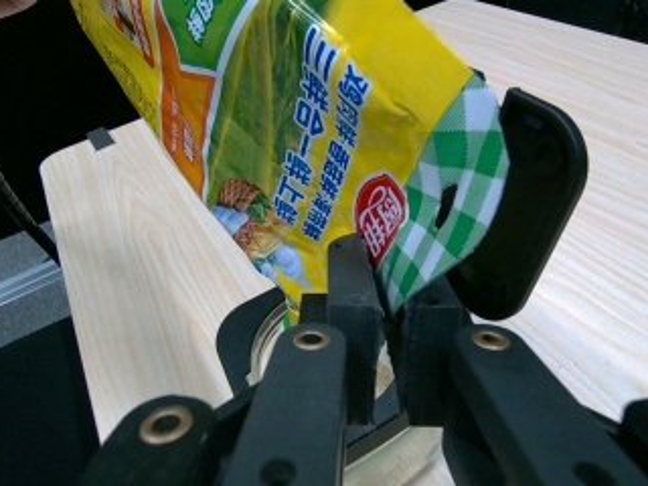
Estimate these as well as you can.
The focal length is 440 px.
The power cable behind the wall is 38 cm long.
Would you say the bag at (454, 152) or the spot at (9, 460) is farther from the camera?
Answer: The spot at (9, 460).
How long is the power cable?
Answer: The power cable is 38 cm long.
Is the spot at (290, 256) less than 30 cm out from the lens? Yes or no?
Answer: Yes.
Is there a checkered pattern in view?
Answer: Yes, there is a green and white checkered pattern.
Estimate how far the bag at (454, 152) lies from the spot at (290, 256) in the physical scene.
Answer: 8.7 cm.
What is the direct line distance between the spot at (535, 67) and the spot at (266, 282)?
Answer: 37.1 cm.
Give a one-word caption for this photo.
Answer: Packaging
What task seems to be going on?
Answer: A gripper seems to be handling a food packet over an open container, perhaps to pour or place it.
